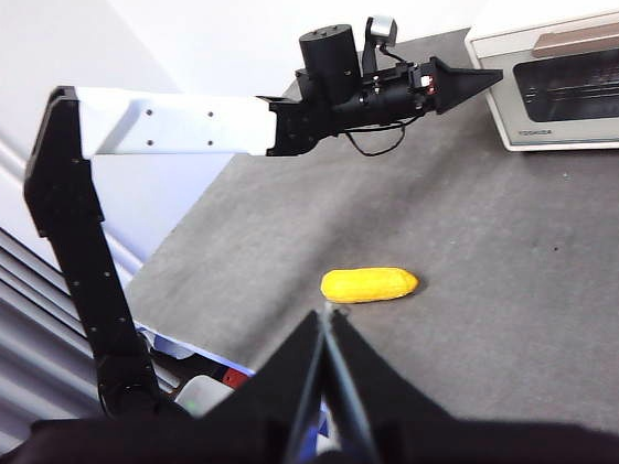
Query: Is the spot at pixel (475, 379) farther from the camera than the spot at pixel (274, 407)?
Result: Yes
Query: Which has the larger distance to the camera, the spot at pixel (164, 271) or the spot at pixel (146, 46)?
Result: spot at pixel (146, 46)
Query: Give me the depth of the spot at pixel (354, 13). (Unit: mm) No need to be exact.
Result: 1062
